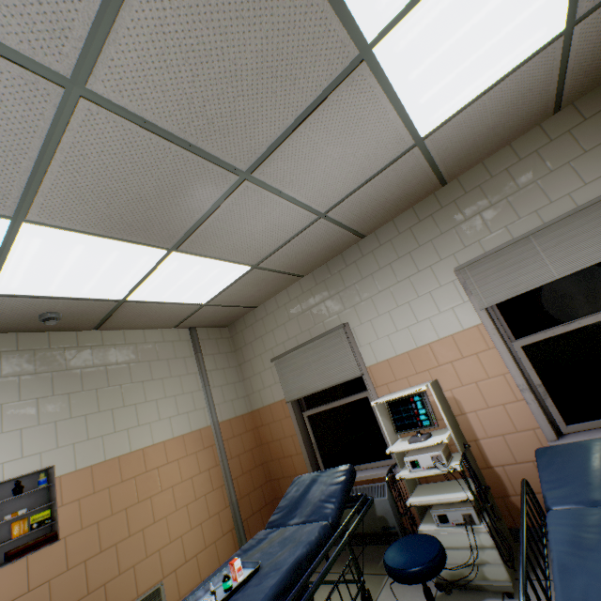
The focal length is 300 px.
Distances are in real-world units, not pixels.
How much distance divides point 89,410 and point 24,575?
1287 mm

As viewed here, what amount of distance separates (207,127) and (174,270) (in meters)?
1.60

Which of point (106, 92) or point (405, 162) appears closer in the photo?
point (106, 92)

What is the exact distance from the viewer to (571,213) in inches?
98.5

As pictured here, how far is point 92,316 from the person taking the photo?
324 cm

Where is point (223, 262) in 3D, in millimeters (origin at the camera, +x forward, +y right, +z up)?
(3102, -800, 393)

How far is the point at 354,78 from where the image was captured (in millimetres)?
1707

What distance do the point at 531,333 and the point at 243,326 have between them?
375 cm

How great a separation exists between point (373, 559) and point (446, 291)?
2925mm

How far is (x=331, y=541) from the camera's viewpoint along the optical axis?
2.27 metres

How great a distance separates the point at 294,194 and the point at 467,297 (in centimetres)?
200

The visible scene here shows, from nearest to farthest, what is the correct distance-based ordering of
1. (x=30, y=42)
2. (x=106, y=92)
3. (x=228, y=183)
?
(x=30, y=42)
(x=106, y=92)
(x=228, y=183)

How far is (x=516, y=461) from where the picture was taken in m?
2.72

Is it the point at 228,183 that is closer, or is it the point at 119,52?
the point at 119,52

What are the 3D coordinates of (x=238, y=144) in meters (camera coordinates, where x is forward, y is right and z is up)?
(1.85, -0.38, 0.96)

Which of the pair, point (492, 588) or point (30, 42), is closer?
point (30, 42)

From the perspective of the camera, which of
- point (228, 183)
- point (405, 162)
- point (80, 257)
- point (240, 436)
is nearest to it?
point (228, 183)

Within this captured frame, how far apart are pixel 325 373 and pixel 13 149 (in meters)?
3.40

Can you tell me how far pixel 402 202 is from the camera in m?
3.20

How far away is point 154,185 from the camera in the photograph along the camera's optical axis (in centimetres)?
193

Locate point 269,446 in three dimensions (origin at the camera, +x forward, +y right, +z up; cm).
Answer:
(447, -47, -217)

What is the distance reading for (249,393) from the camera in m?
4.77

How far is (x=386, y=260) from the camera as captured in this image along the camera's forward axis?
11.6ft
